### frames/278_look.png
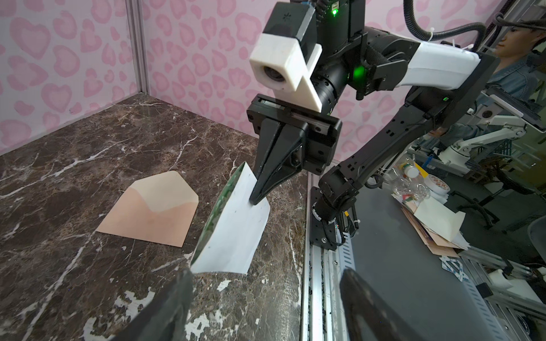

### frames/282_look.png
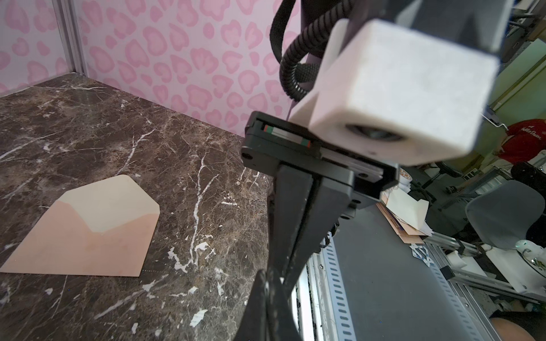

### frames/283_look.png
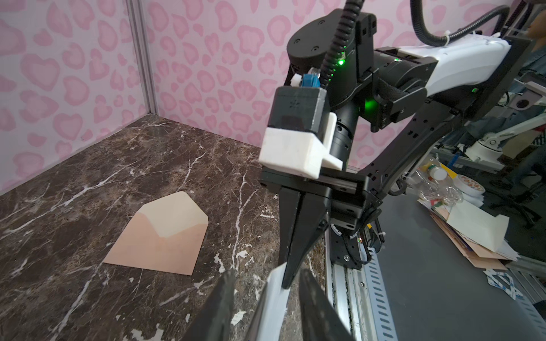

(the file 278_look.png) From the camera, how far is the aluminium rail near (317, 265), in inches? 17.5 in.
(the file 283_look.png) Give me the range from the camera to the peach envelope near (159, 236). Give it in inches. 15.8 in.
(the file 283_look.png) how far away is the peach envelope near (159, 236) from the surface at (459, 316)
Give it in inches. 25.3 in.
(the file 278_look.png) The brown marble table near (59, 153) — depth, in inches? 18.1 in.
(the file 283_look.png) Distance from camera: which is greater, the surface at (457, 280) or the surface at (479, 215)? The surface at (479, 215).
